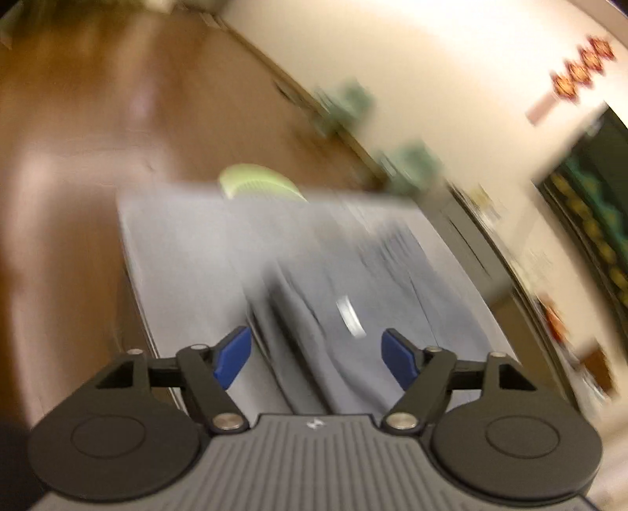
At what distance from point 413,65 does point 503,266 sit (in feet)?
5.15

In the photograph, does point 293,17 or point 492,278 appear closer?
point 492,278

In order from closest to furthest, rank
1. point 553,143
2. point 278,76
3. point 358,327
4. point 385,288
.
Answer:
point 358,327 → point 385,288 → point 553,143 → point 278,76

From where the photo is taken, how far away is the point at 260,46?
253.2cm

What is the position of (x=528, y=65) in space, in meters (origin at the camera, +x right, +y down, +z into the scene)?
(1.384, -1.330, 1.175)

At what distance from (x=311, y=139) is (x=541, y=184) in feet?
4.85

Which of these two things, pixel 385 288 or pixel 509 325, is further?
pixel 509 325

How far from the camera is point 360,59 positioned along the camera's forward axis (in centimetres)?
197.3

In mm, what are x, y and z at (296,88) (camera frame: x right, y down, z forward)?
(-178, -1590, 2236)

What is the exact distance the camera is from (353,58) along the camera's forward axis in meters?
2.00

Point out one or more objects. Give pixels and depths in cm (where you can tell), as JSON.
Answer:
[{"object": "small white label", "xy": [349, 315], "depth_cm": 32.7}, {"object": "lime-green basket", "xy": [259, 183]}, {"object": "grey marble table", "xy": [177, 244], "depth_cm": 24.1}, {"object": "grey garment", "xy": [314, 315]}]

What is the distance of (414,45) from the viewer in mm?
1645

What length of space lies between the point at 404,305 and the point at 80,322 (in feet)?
2.33

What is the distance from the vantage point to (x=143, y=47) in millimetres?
1282

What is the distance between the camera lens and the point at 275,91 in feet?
6.25

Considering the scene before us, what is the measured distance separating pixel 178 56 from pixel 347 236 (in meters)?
1.99

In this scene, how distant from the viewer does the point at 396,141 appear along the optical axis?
1.99 metres

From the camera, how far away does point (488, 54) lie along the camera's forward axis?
1328 mm
